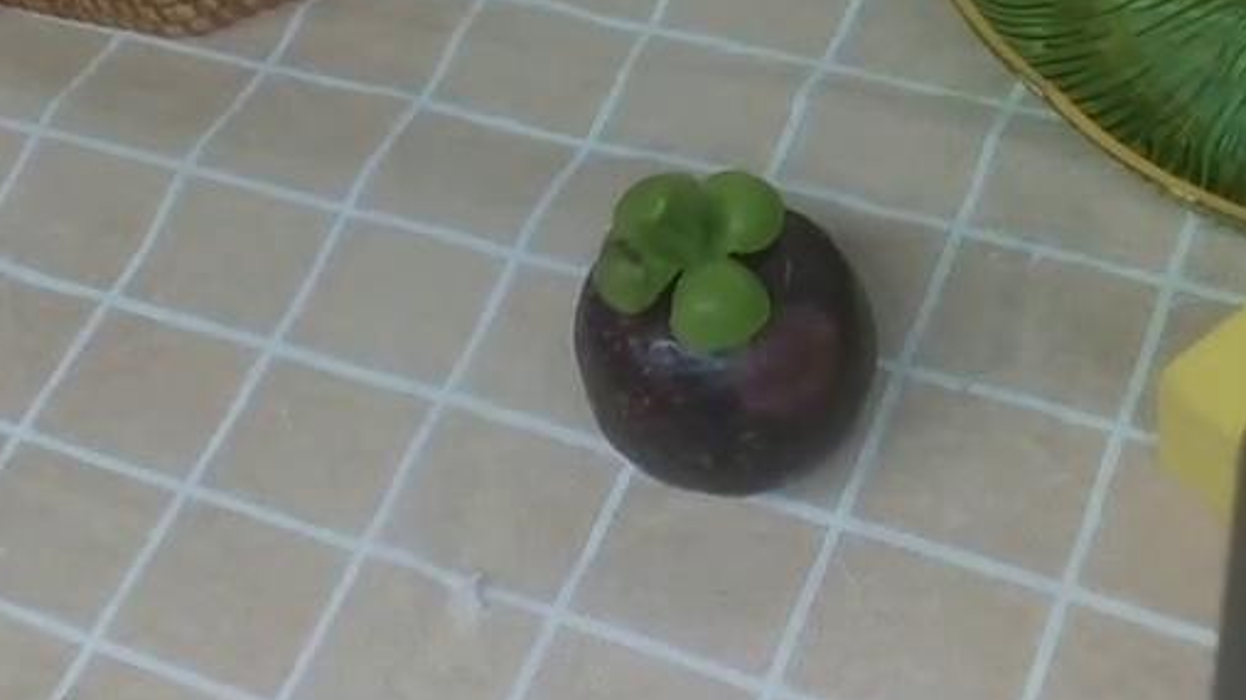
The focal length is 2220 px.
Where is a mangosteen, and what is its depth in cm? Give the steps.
Location: (723, 313)
Edges: (666, 482), (783, 199)
Span in pixels = √((783 - 666)² + (482 - 199)²) = 306 px
Physical span ≈ 6.5 cm
Distance = focal length × physical span / span in pixels = 2220 × 6.5 / 306 = 47.2 cm
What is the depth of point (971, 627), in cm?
44.8
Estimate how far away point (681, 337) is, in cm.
44.9
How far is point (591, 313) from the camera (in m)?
0.468
